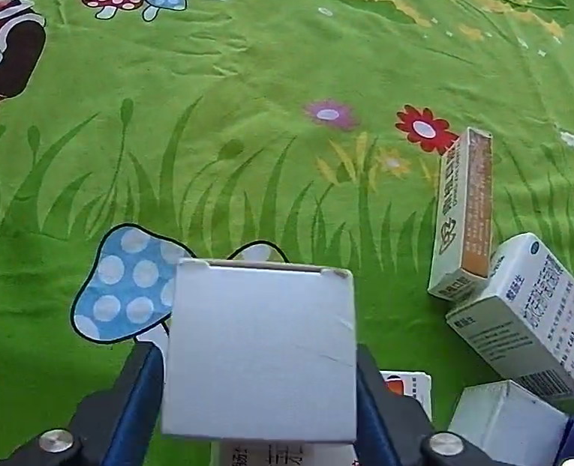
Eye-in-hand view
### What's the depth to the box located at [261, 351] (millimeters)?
Approximately 96 mm.

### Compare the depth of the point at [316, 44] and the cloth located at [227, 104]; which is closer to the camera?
Should be the cloth located at [227, 104].

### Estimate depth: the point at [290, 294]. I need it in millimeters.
102 mm.

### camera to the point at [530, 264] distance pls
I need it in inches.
Depth: 6.9 in.

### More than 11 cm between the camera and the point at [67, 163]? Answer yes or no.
yes

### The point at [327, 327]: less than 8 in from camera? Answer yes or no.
yes

